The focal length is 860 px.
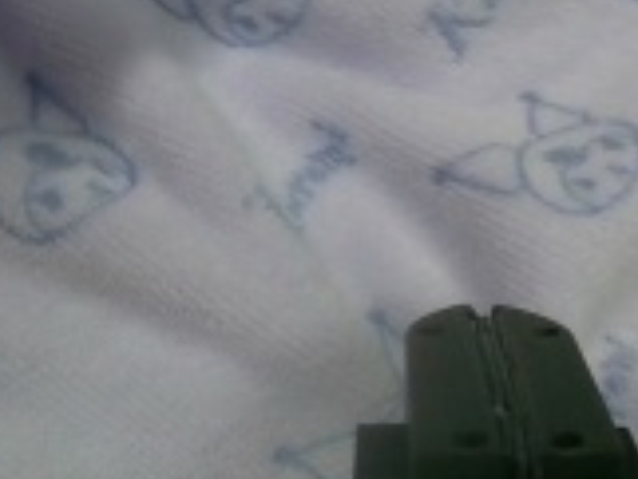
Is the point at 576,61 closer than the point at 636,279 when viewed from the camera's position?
No

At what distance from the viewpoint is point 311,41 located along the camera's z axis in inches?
6.45

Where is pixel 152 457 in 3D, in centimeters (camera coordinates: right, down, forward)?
(-2.0, 2.7, 10.7)

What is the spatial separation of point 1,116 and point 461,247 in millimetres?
74

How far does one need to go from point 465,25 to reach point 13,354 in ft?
0.34

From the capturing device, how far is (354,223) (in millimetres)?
141

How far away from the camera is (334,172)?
0.482 ft

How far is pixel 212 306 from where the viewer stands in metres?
0.12

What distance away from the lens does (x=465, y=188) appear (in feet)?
0.47

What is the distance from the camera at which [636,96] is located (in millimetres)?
167

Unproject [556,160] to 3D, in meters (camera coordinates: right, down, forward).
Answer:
(0.043, -0.014, 0.153)

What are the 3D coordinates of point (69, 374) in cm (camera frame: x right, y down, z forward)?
(-3.2, 1.8, 11.4)

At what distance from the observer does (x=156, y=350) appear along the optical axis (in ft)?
0.39

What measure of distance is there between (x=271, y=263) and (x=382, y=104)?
0.04m

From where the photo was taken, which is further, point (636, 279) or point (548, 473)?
point (636, 279)

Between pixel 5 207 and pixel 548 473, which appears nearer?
pixel 548 473

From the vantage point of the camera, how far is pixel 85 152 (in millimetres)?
136

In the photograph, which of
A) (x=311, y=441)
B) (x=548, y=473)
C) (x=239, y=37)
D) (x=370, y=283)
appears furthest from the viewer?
(x=239, y=37)

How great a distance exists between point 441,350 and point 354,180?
0.184 feet

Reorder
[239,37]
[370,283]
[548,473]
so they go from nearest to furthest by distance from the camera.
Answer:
1. [548,473]
2. [370,283]
3. [239,37]

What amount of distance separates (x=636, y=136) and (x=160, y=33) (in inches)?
3.48

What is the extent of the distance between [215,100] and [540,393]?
3.32 inches

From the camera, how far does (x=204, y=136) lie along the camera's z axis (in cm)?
13.9
